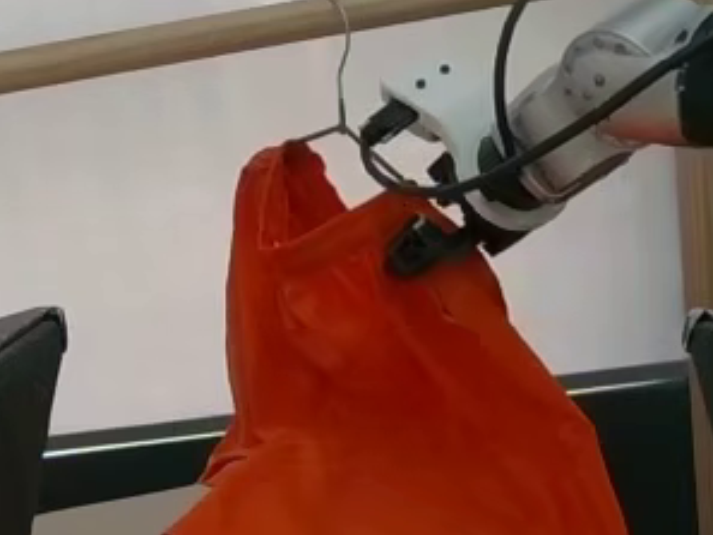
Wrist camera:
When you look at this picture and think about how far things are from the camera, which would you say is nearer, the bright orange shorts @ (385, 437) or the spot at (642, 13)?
The spot at (642, 13) is closest.

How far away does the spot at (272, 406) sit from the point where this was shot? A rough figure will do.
66 centimetres or so.

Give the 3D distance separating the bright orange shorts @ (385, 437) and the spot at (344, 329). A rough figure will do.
It comes to 8 centimetres.

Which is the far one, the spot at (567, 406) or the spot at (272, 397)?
The farther one is the spot at (272, 397).

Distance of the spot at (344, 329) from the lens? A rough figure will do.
Roughly 63 centimetres.

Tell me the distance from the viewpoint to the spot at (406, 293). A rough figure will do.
I'd say 60 centimetres.

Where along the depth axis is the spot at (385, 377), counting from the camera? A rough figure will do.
Close to 62 centimetres.

